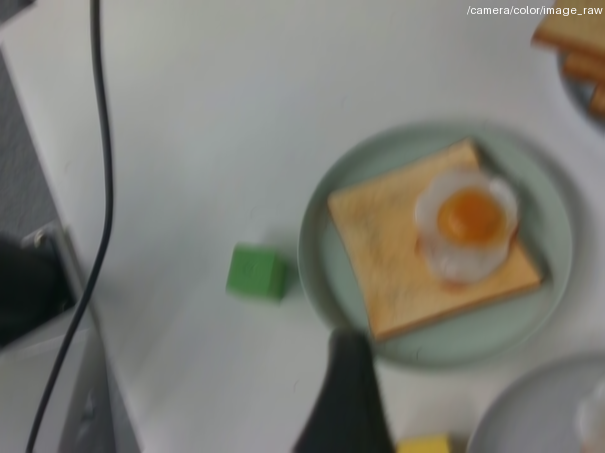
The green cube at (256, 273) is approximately 1.9 in in width.
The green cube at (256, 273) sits 16.7 in from the camera.
